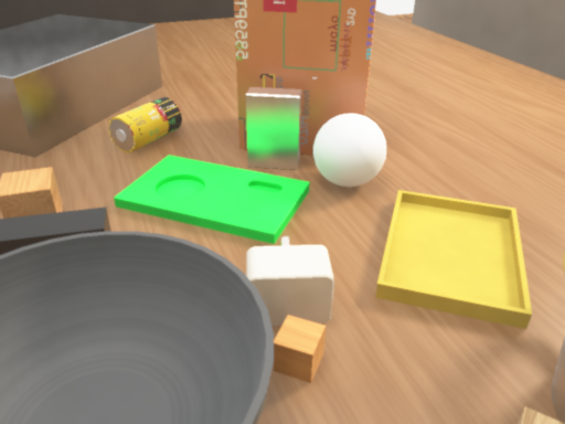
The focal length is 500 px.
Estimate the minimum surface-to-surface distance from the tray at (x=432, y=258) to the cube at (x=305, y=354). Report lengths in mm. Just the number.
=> 54
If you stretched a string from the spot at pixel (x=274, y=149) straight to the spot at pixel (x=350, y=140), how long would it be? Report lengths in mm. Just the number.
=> 76
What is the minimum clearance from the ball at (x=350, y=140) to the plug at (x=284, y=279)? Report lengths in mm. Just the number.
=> 96
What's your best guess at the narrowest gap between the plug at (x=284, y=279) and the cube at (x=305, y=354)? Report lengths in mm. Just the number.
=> 12
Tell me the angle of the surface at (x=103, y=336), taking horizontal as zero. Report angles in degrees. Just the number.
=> 35
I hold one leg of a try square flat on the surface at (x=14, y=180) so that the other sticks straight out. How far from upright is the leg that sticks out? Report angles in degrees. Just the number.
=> 0
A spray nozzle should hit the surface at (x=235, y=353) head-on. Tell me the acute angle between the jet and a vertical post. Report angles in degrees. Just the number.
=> 56
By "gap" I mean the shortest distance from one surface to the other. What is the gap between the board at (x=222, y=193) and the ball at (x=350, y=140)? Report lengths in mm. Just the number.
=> 12
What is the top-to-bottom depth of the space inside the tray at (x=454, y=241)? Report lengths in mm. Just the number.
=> 8
